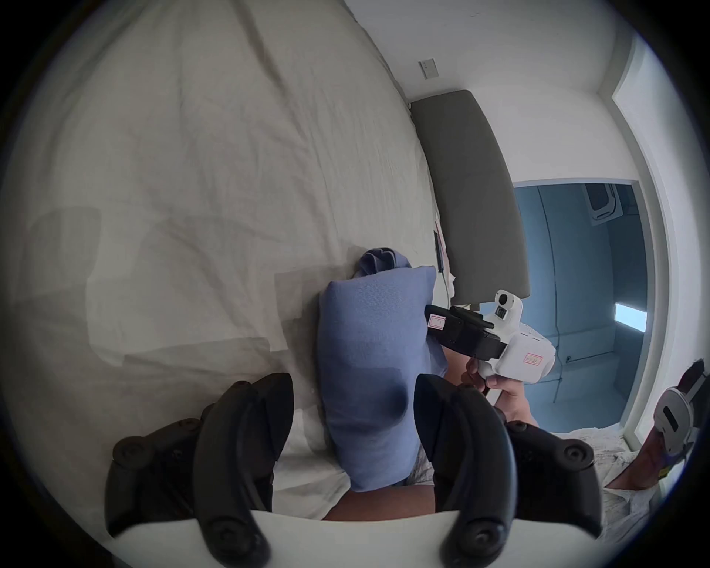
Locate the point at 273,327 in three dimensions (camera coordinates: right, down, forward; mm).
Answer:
(-40, 21, 96)

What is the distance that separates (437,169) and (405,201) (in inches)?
38.80

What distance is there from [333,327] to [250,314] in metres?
0.045

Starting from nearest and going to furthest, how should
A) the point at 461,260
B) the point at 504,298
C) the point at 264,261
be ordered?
the point at 264,261, the point at 504,298, the point at 461,260

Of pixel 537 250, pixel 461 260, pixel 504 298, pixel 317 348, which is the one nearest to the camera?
pixel 317 348

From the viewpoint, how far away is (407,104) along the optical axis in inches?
41.18

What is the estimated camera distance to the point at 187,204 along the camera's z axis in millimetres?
60

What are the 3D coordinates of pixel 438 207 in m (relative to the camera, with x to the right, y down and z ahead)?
(0.484, -0.448, 1.111)

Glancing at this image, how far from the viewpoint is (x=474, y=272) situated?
104.0 cm

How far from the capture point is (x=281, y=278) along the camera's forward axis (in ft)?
0.341

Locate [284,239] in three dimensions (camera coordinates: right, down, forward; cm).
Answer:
(-3.8, -2.4, 10.7)

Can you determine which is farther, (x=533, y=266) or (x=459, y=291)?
(x=533, y=266)

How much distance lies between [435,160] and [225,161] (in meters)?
1.358

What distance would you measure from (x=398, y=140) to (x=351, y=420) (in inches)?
21.96

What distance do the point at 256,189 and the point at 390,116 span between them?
20.48 inches

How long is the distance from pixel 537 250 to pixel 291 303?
484.0 centimetres

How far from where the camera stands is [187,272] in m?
0.061

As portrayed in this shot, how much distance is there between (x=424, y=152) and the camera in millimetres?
1119

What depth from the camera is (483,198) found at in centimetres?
98.0

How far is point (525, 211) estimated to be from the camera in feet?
10.468

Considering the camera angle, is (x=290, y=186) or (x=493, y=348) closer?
(x=290, y=186)

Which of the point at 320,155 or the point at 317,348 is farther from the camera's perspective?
the point at 320,155

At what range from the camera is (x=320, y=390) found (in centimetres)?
12.1
